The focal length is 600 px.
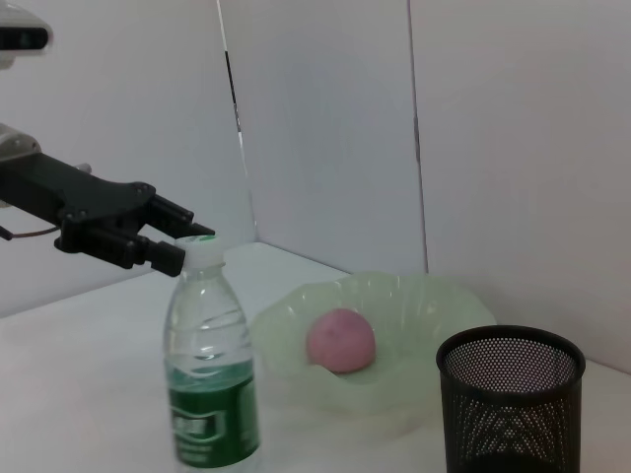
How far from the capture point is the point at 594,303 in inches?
20.15

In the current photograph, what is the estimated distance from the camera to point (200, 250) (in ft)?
1.256

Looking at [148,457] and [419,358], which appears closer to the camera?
[148,457]

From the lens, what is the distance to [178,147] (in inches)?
35.06

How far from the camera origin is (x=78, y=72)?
79.3 centimetres

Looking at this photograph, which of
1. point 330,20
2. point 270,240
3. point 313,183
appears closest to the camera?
point 330,20

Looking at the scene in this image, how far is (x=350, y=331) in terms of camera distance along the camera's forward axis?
0.553 meters

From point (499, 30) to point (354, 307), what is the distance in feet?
0.979

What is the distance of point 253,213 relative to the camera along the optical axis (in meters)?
0.980

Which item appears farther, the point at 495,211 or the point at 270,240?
the point at 270,240

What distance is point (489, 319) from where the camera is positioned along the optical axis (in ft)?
1.738

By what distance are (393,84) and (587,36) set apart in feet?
0.709

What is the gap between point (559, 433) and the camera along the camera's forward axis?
0.325 metres

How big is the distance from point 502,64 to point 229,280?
478 millimetres

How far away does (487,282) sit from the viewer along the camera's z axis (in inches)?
23.72

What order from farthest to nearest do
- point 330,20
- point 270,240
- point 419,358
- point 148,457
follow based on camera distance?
point 270,240, point 330,20, point 419,358, point 148,457

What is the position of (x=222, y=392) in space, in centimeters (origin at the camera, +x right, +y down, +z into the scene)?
(-6.4, 9.9, 38.3)

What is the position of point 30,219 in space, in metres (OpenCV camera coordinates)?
(-0.388, -0.025, 0.801)

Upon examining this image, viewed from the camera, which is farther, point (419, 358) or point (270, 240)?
point (270, 240)

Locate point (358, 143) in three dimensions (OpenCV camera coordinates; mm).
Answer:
(43, -111, 701)

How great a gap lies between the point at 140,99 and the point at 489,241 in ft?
1.746

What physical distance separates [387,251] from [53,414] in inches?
15.43

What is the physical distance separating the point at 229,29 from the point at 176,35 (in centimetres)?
7.5
